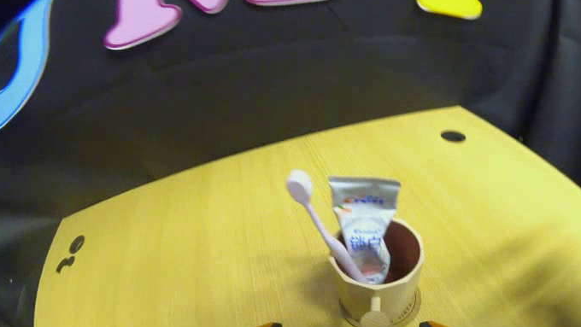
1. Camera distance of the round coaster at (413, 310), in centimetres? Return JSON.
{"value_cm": 21.9}
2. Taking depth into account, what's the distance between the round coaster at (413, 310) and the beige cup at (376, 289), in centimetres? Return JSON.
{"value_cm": 11.2}
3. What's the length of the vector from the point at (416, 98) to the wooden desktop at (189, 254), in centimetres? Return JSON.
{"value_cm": 54.9}
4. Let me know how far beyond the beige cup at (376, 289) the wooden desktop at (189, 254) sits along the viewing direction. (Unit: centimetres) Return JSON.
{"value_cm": 20.4}
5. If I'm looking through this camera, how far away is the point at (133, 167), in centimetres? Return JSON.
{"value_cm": 49.4}
